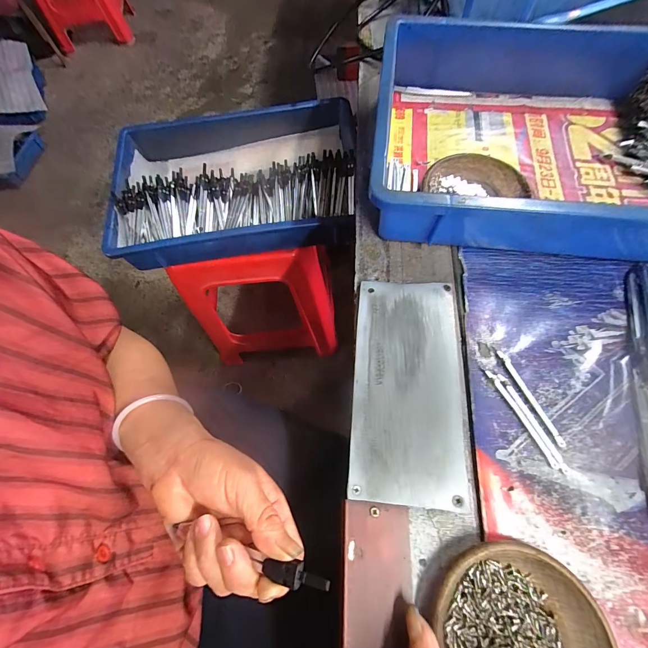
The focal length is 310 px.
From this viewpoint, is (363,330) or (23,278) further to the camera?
(363,330)

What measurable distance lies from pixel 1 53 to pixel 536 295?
2081mm

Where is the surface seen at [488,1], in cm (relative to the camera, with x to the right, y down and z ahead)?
(22.0, -43.0, 41.8)

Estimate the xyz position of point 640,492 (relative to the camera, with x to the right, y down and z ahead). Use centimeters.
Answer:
(25.1, 13.3, 24.8)

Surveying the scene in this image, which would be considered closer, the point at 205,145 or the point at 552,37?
the point at 552,37

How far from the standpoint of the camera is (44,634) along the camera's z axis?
19.8 cm

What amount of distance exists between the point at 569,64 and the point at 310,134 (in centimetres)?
40.7

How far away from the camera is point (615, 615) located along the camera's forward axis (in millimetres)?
220

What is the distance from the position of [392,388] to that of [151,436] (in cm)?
20.5

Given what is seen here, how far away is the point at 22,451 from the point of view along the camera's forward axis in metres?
0.192

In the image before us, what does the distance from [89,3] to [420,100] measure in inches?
71.64

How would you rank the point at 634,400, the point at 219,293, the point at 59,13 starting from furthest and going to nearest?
the point at 59,13 → the point at 219,293 → the point at 634,400

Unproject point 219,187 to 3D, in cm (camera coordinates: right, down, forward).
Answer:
(-17.0, -22.2, 51.1)

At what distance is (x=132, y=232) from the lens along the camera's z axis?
505 mm

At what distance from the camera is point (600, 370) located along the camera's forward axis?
0.287 m

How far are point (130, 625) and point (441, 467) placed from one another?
0.911ft

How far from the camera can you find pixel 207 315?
68.1cm

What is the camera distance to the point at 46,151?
1.269m

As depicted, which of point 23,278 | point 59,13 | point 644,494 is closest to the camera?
point 23,278

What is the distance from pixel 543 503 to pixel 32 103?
1.997m

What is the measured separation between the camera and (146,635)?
0.249 m

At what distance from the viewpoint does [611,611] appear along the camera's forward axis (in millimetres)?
221

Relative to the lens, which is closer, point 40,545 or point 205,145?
point 40,545
